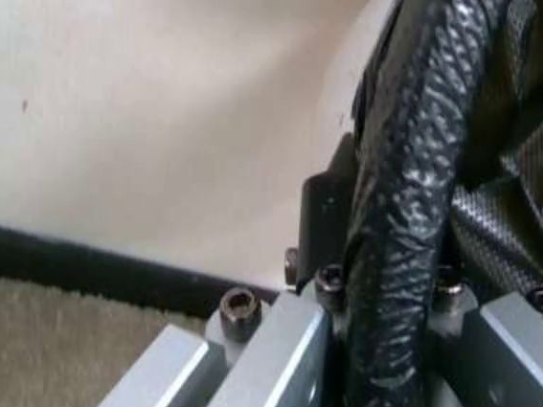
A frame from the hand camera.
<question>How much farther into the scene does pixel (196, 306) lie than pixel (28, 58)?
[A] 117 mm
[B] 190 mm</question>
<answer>[B] 190 mm</answer>
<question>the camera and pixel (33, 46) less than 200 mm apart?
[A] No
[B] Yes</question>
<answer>[A] No</answer>
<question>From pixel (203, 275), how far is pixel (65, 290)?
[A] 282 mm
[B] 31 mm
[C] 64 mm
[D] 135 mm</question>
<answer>[D] 135 mm</answer>
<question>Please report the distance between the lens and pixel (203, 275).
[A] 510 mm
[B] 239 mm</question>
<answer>[A] 510 mm</answer>
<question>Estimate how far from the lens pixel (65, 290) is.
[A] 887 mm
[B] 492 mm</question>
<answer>[B] 492 mm</answer>
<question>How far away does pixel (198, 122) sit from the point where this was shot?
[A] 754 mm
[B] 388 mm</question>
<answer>[B] 388 mm</answer>
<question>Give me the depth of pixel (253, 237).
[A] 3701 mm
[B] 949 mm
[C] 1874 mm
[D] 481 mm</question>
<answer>[D] 481 mm</answer>
